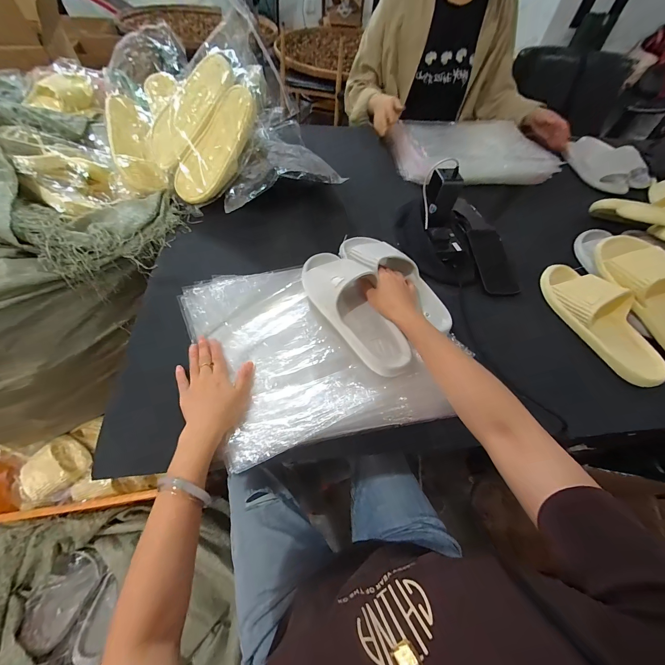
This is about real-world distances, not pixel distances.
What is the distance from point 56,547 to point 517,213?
58.31 inches

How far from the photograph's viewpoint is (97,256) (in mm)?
542

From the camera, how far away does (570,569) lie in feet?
0.87

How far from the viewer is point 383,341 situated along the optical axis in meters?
0.47

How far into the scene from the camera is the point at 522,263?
35.02 inches

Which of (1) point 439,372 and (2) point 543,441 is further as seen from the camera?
(1) point 439,372

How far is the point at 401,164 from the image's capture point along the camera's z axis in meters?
0.85

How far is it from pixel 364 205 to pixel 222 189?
0.33 m

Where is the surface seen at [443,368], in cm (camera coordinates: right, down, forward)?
(15.8, 5.1, 41.4)

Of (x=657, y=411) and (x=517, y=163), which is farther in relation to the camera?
(x=517, y=163)

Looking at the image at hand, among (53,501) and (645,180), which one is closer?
(53,501)

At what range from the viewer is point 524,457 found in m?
0.32

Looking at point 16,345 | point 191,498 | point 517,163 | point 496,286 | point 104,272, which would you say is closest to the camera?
point 191,498

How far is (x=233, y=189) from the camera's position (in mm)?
643

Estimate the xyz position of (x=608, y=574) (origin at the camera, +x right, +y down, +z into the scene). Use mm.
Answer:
(232, 203, 244)

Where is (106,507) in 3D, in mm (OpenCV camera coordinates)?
(-535, 415, 690)

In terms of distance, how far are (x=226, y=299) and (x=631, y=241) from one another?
2.596 ft

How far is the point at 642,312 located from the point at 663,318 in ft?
0.10

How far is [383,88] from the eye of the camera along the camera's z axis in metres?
1.04

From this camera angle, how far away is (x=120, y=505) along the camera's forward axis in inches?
27.80

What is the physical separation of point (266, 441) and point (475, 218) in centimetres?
71.8

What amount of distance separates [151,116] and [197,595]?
115.2 centimetres

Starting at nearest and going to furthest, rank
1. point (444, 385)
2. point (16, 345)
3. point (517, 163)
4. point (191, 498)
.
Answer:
1. point (191, 498)
2. point (444, 385)
3. point (16, 345)
4. point (517, 163)
